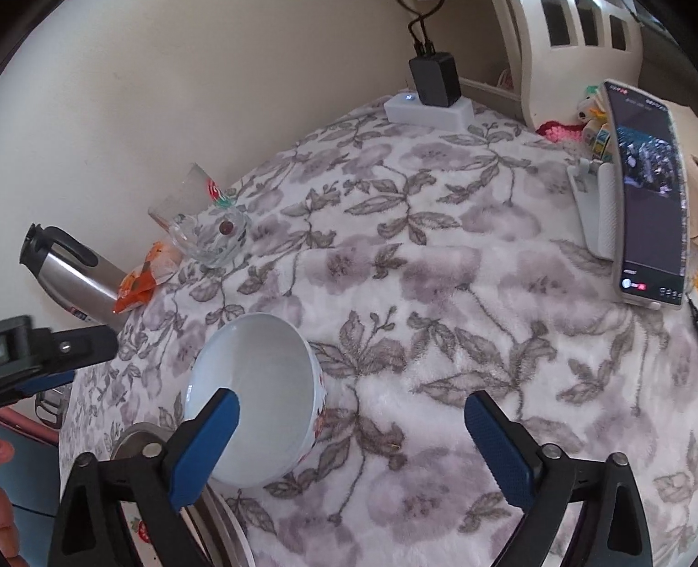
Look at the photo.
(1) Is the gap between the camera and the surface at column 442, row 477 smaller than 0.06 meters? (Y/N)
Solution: N.
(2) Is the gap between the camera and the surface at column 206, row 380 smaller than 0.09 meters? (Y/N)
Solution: N.
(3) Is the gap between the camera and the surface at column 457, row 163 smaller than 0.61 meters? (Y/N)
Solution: Y.
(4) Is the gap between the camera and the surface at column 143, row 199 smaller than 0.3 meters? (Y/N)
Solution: N.
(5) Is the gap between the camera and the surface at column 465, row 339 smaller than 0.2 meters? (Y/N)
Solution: Y.
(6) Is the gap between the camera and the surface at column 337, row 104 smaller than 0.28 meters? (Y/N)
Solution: N.
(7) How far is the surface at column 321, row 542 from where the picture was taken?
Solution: About 0.128 meters.
